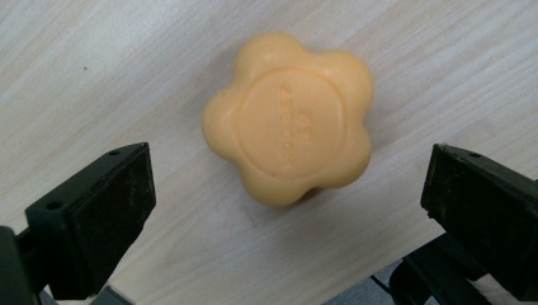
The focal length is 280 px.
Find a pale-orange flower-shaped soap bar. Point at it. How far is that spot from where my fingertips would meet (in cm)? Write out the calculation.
Where the fingertips would meet: at (293, 157), depth ≈ 11.2 cm
Pale-orange flower-shaped soap bar: at (284, 117), depth ≈ 9.3 cm
Ahead = object depth − fingertip depth = 9.3 − 11.2 = -1.9 cm
Right of the fingertips ≈ -0.5 cm
Down from the fingertips ≈ -1.4 cm
Total distance = √(ahead² + right² + down²) = √((-1.9)² + (-0.5)² + (-1.4)²) = 2.4 cm
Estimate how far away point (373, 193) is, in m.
0.135
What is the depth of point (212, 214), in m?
0.142
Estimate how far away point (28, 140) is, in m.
0.137
